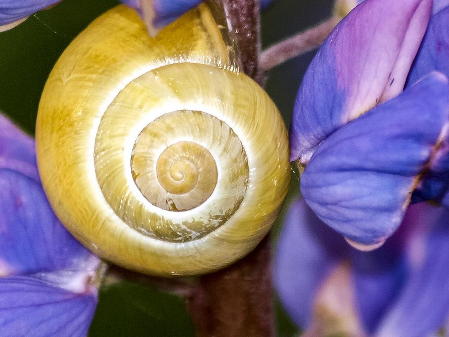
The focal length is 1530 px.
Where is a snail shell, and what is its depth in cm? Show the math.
Location: (160, 145)
Edges: (86, 28), (235, 259)
Apparent size = √((235 − 86)² + (259 − 28)²) = 275 px
Actual size ≈ 1.8 cm
Distance from the camera = focal length × actual size ÷ apparent size = 1530 × 1.8 ÷ 275 = 10.0 cm
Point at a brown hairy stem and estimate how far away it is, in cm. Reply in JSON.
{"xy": [296, 45], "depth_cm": 11.6}
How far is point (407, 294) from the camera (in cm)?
13.4
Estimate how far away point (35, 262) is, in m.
0.111
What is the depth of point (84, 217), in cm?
10.1
